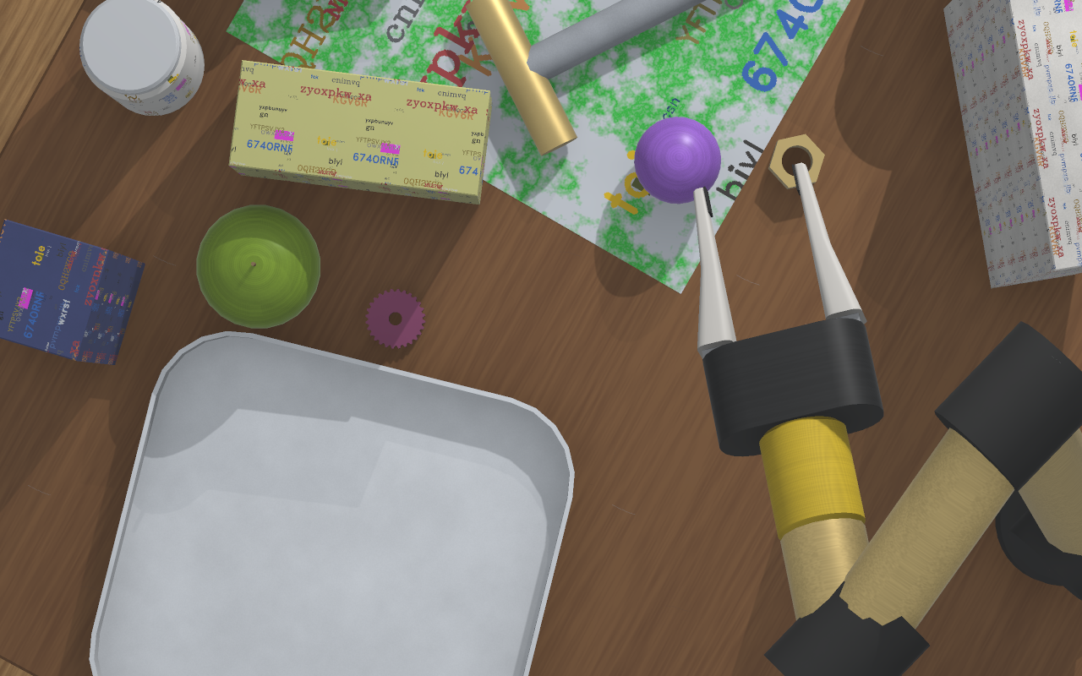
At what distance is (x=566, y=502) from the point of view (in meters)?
2.380

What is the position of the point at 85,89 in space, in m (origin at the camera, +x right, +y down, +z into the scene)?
(-0.300, -0.164, 2.409)

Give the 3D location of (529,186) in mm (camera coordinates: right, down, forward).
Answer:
(-8, -100, 2408)

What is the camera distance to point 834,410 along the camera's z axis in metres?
2.072

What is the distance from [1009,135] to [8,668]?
142.8 cm

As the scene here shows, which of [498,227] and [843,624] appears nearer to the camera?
[843,624]

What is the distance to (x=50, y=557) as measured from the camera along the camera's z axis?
2.403 m

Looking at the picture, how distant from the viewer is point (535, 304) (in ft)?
7.895

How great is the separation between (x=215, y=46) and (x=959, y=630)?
0.624 m

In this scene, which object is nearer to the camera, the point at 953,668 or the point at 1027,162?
the point at 1027,162

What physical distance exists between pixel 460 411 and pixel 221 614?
20.6cm

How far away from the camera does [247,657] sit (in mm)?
2399

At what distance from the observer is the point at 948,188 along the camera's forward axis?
2.408 m

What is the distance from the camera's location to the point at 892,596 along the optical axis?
2.013 meters

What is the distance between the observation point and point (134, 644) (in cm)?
239.9

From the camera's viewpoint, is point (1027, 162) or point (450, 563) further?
point (450, 563)

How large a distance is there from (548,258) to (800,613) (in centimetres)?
43.8
